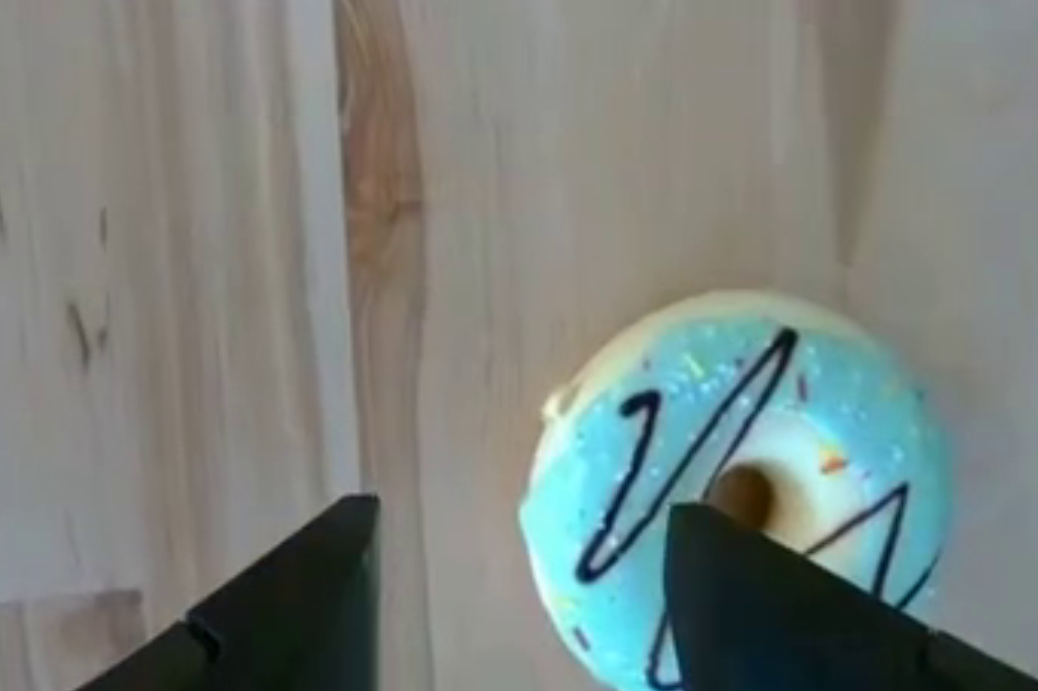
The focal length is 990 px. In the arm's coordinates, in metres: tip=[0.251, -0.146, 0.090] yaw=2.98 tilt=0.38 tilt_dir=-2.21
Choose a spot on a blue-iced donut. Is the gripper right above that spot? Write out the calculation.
Blue-iced donut: at (741, 388)
Spot straight below the gripper: (424, 467)
Offset right in the image ~ 0.055 m
Offset up in the image ~ 0.017 m
Image right, in the arm's axes = (cos(yaw), sin(yaw)) = (cos(2.98), sin(2.98)) = (-0.987, 0.161)
Image up, in the arm's axes = (-sin(yaw), cos(yaw)) = (-0.161, -0.987)
Move = offset right * image right + offset up * image up = 0.055 * (-0.987, 0.161) + 0.017 * (-0.161, -0.987) = (-0.057, -0.008) m
Goal = tip + move = (0.251, -0.146) + (-0.057, -0.008) = (0.194, -0.154) m
Distance to move = sqrt((-0.057)**2 + (-0.008)**2) = 0.058 m
Lined up (within 0.02 m)? 0.058 >= 0.02, so no
